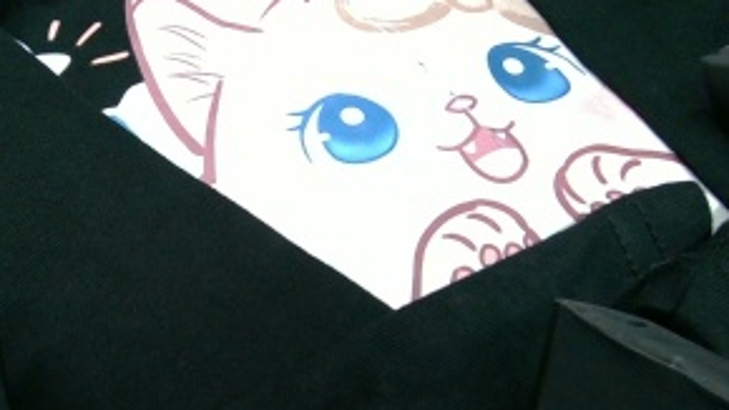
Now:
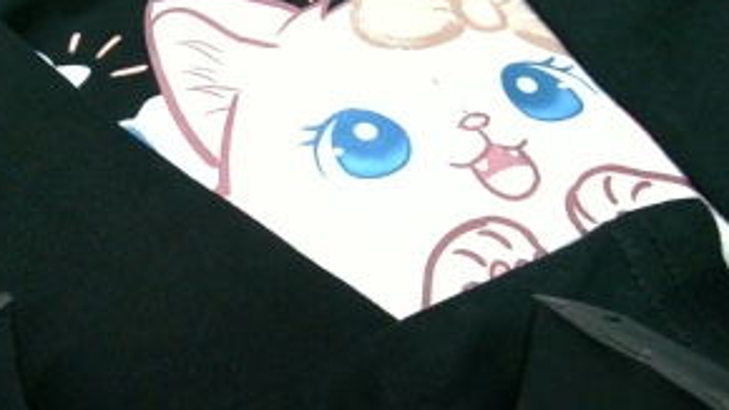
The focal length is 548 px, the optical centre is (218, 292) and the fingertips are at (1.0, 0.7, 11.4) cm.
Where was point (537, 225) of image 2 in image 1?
[526, 207]
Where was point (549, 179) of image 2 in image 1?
[537, 161]
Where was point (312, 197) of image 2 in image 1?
[300, 183]
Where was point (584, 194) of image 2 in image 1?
[573, 175]
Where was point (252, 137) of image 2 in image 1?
[238, 124]
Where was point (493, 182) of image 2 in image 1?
[481, 164]
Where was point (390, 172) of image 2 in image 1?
[378, 156]
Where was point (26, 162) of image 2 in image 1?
[7, 152]
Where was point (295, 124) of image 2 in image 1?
[281, 110]
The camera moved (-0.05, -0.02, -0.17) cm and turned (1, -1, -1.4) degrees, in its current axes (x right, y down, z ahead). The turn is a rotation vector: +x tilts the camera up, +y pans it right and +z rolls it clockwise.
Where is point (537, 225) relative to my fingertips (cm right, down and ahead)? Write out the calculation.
Match in image 1: (526, 207)
Lens distortion: small
Without the rotation = (526, 207) rotated by (-1, 1, 1.4) degrees = (540, 224)
Shift in x = 540 - 537 = 3 px, too small to triangulate
Estimated depth ≈ 11.6 cm
Right of the camera = (x - centre x) * depth / focal length = (537 - 218) * 11.6 / 548 = 6.8 cm
Down from the camera = (y - centre y) * depth / focal length = (225 - 292) * 11.6 / 548 = -1.4 cm
From the fingertips = (right, down, depth) - fingertips = (6.8, -1.4, 11.6) - (1.0, 0.7, 11.4) = (5.8, -2.1, 0.2) cm
Would the fingertips close on that exact spot? no
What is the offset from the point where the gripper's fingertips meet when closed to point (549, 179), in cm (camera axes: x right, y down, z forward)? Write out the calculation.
Match in image 1: (537, 161)
Lens distortion: small
Without the rotation = (537, 161) rotated by (-1, 1, 1.4) degrees = (552, 178)
Shift in x = 552 - 549 = 3 px, too small to triangulate
Estimated depth ≈ 12.2 cm
Right of the camera = (x - centre x) * depth / focal length = (549 - 218) * 12.2 / 548 = 7.4 cm
Down from the camera = (y - centre y) * depth / focal length = (179 - 292) * 12.2 / 548 = -2.5 cm
From the fingertips = (right, down, depth) - fingertips = (7.4, -2.5, 12.2) - (1.0, 0.7, 11.4) = (6.4, -3.2, 0.8) cm
Would the fingertips close on that exact spot? no
